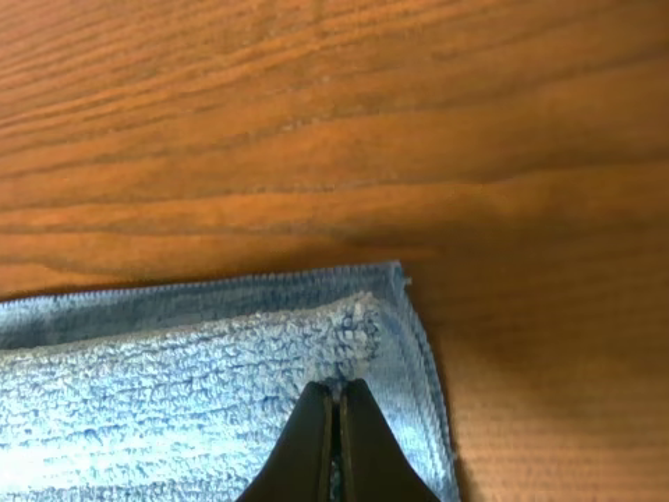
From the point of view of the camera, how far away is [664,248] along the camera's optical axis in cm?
12.1

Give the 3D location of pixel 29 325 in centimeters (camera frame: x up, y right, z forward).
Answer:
(-3.1, -12.8, 18.7)

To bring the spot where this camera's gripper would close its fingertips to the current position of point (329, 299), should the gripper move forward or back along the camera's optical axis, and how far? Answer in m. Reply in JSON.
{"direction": "forward", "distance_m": 0.050}

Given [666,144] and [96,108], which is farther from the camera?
[96,108]

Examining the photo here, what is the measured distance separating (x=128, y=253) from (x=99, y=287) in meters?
0.02

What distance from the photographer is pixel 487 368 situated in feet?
0.44

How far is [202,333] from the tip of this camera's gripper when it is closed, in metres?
0.06

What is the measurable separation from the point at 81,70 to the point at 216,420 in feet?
0.55

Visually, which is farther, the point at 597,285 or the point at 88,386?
the point at 88,386

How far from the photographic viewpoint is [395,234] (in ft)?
0.48

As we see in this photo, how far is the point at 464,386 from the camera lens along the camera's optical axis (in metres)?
0.14

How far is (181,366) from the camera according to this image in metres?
0.14

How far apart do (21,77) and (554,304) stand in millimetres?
249

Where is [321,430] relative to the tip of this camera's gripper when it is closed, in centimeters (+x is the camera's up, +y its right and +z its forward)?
(0.5, -0.1, -2.1)

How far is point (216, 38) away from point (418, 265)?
0.393 ft

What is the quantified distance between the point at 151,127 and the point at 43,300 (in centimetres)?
8.3

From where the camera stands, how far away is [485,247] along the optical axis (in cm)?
13.6

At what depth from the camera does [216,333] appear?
137 mm

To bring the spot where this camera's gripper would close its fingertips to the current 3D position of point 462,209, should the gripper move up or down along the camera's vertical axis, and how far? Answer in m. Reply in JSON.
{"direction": "up", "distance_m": 0.047}

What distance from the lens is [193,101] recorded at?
17.8 centimetres

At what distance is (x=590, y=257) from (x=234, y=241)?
0.376 feet

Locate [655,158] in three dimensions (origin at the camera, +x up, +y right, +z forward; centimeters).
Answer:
(2.6, 8.8, 12.4)

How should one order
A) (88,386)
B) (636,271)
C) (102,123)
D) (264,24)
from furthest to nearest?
(102,123)
(264,24)
(88,386)
(636,271)

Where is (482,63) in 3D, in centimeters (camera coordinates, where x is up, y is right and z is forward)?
(5.9, 4.7, 14.2)

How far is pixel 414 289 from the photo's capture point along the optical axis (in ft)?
0.47

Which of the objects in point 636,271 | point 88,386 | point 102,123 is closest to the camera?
point 636,271

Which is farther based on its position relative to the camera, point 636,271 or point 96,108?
point 96,108
